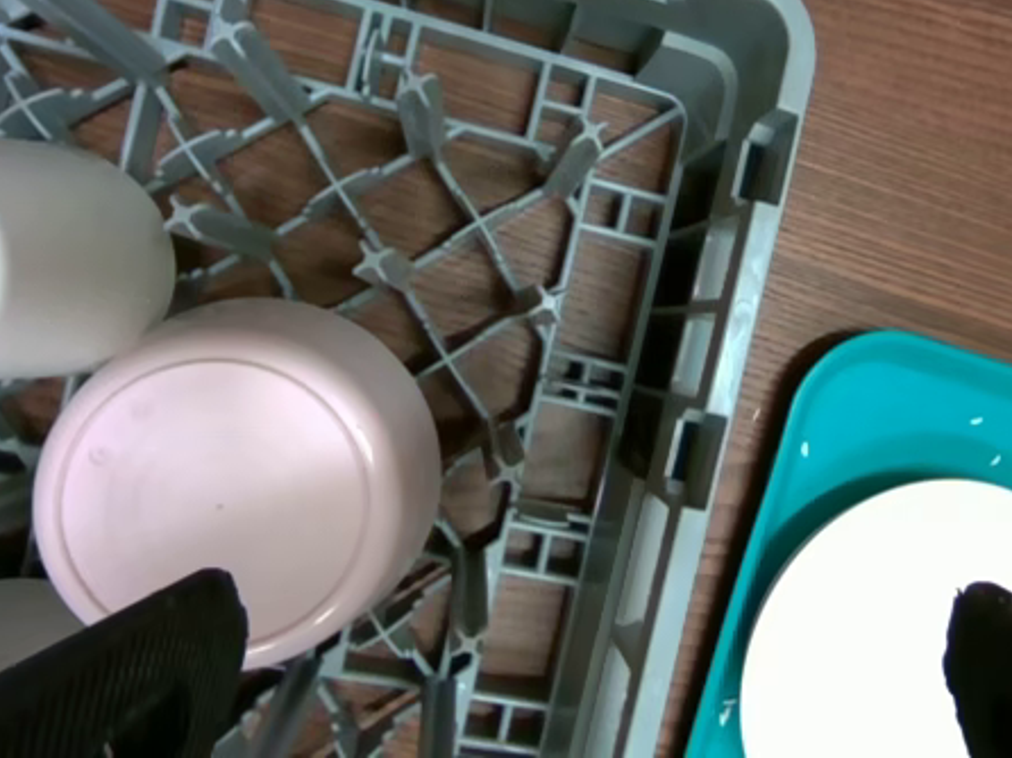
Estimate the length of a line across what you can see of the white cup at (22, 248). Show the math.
Physical size ≈ 6.2 cm
Edge pixels: (22, 141), (22, 375)
Size in pixels = 375 − 141 = 234 px
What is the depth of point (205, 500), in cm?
20.4
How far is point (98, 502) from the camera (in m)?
0.198
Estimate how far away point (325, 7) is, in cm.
28.3
